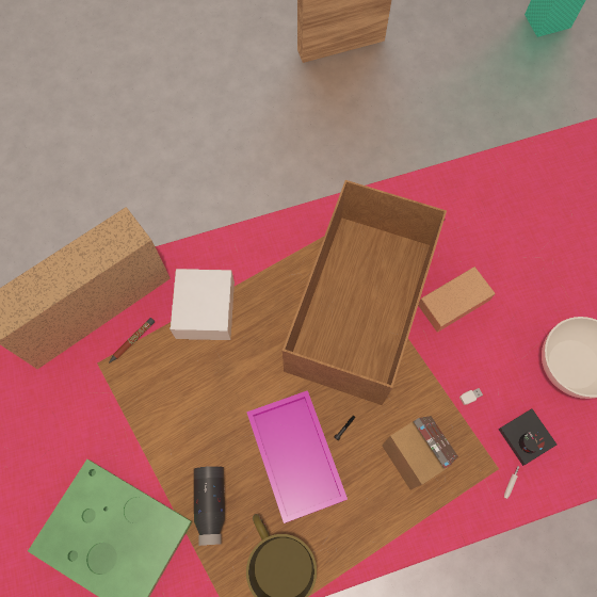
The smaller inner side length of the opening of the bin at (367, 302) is 14.8 cm.
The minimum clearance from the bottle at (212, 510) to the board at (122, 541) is 0.5 cm.
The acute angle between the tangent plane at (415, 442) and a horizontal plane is 0°.
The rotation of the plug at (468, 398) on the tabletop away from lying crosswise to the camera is 25°.
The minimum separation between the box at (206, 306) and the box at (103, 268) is 1.7 cm.
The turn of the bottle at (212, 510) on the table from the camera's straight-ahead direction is 4°.
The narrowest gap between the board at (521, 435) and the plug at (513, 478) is 0.6 cm.
